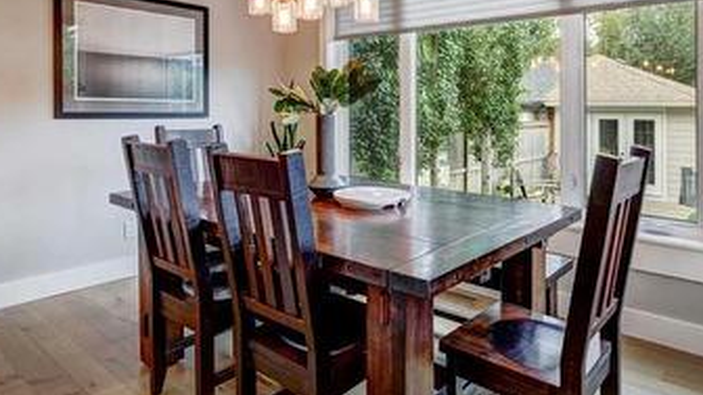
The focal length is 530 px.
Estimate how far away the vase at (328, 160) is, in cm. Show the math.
Edges: (317, 113), (329, 197)
Actual size ~ 38.5 cm
Apparent size = sqrt((329 - 317)**2 + (197 - 113)**2) = 85 px
Distance from the camera = focal length * actual size / apparent size = 530 * 38.5 / 85 = 240.1 cm
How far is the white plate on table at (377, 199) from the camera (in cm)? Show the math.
Edges: (333, 197), (410, 197)
Actual size ~ 31.0 cm
Apparent size = 410 - 333 = 77 px
Distance from the camera = focal length * actual size / apparent size = 530 * 31.0 / 77 = 213.4 cm
